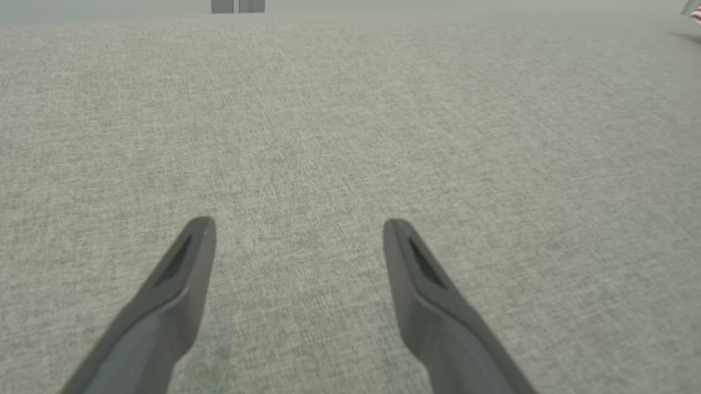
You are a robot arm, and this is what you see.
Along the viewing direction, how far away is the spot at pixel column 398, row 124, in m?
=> ~0.200 m
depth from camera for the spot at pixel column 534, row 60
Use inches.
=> ~11.5 in
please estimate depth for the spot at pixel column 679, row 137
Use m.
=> ~0.240 m
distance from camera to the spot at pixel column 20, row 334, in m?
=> ~0.097 m
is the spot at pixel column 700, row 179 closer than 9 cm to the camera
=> no
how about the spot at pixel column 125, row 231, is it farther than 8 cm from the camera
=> yes
